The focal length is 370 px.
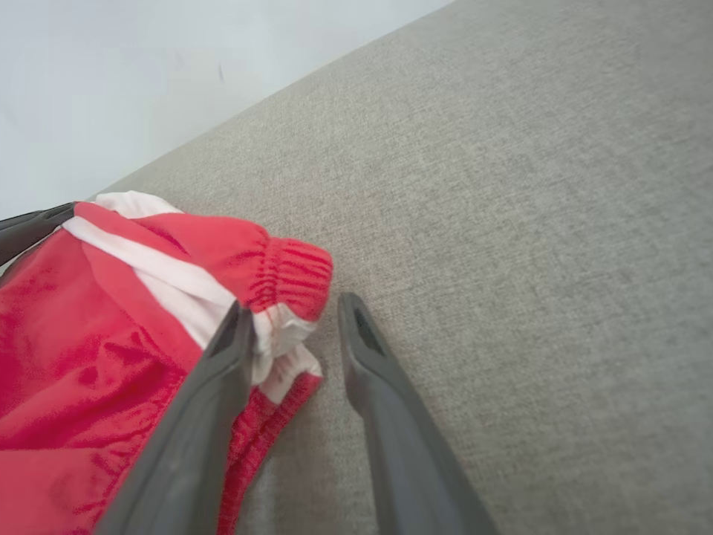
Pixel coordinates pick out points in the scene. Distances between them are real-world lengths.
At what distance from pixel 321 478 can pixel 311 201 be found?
0.369 ft

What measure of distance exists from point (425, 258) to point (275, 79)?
0.42 m

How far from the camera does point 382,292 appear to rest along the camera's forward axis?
0.12 meters

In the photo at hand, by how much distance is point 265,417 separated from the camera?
0.11 meters

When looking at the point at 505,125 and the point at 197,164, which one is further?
the point at 197,164

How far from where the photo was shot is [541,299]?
10.6cm

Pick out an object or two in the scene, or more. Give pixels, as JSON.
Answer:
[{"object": "waistband", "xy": [280, 268]}]

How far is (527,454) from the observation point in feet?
0.28

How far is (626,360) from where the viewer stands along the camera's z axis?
91 millimetres

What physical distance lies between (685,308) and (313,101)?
0.701ft

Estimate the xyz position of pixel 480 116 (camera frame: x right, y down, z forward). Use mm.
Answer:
(51, -63, 163)

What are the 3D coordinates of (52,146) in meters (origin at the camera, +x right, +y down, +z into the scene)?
(-0.424, -0.172, 0.464)

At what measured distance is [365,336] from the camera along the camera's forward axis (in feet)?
0.31

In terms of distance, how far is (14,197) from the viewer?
50.5 cm

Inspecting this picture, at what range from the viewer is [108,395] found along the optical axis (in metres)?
0.12

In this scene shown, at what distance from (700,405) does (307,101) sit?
23.7 cm

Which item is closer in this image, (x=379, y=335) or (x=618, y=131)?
(x=379, y=335)

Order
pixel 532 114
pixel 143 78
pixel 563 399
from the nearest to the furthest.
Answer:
pixel 563 399
pixel 532 114
pixel 143 78
